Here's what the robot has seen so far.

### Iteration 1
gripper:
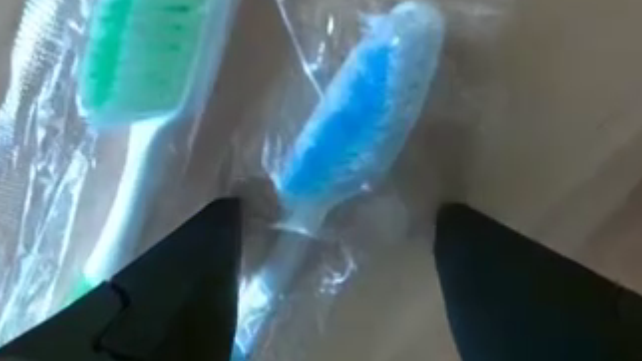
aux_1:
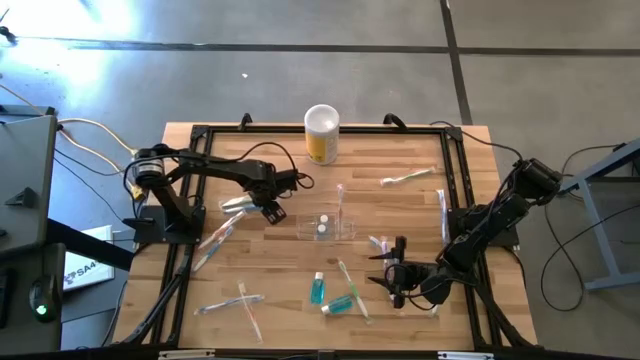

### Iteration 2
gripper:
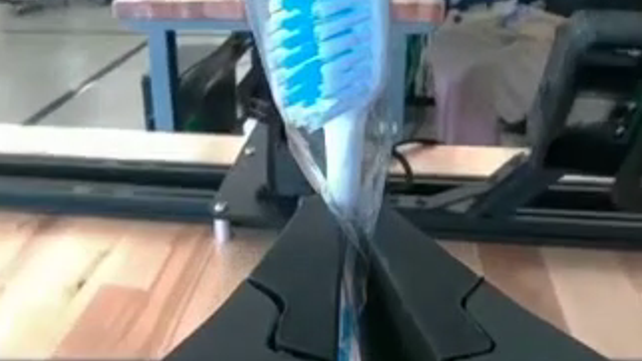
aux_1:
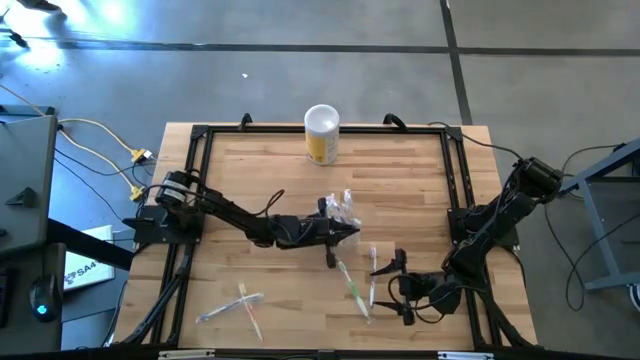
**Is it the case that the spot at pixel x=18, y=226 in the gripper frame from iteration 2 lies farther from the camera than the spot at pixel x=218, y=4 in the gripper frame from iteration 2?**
No.

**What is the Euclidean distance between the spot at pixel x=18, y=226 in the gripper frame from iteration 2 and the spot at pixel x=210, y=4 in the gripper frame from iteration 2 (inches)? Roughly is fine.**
Roughly 42 inches.

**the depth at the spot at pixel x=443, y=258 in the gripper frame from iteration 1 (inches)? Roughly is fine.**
Roughly 4 inches.

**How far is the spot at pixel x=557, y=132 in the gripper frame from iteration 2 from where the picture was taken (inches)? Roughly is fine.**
Roughly 8 inches.

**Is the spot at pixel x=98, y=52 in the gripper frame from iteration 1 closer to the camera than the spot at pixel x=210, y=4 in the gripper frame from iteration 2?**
Yes.

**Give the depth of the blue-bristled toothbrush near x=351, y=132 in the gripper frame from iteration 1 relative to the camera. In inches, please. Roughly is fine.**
Roughly 4 inches.

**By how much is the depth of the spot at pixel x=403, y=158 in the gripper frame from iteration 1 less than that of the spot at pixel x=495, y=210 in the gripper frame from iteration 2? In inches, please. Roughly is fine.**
15 inches.

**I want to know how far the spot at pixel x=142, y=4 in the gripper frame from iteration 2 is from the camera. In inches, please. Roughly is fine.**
Roughly 59 inches.

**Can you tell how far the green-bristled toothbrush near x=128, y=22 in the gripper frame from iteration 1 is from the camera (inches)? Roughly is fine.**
Roughly 3 inches.

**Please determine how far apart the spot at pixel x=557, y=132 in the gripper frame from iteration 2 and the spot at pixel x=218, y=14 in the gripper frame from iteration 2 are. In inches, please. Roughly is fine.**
Roughly 54 inches.

